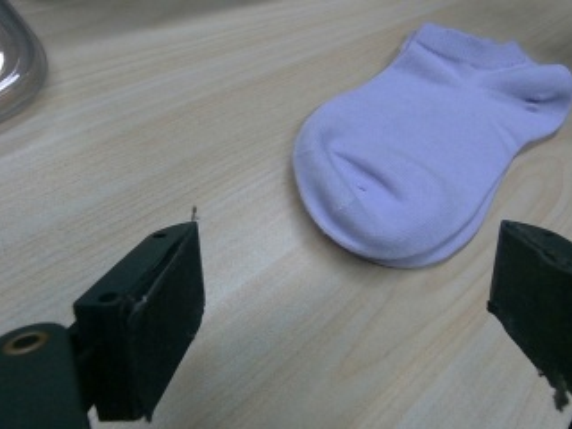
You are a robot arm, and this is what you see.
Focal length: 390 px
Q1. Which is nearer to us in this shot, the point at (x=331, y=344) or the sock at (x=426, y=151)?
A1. the point at (x=331, y=344)

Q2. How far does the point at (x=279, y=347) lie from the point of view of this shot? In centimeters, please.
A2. 12.4 cm

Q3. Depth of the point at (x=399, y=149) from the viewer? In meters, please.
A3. 0.183 m

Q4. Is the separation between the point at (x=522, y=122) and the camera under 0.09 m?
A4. no

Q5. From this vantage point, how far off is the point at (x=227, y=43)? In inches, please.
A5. 7.8 in

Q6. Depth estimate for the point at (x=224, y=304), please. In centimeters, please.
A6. 12.8 cm

